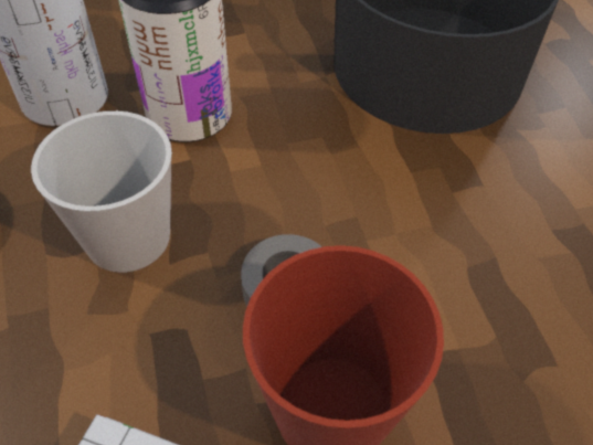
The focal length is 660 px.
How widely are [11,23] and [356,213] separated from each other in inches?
10.21

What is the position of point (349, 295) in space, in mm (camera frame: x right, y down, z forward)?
(28, 39, 352)

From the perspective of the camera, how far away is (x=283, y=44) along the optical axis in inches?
22.77

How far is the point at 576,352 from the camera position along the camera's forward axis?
1.316 feet

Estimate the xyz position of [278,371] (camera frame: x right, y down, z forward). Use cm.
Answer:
(-0.9, 8.1, 36.5)

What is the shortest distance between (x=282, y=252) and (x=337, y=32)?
0.651 feet

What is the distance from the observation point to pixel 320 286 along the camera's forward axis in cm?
34.6

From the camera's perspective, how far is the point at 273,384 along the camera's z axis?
0.354 meters

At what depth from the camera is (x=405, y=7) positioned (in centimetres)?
60.7

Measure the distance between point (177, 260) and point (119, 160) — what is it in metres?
0.074

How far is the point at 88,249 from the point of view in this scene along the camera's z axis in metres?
0.414

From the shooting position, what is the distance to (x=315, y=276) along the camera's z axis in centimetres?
34.0

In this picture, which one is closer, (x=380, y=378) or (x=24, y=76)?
(x=380, y=378)

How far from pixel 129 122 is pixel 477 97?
25.1 centimetres

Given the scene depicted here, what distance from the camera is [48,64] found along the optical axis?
1.521ft
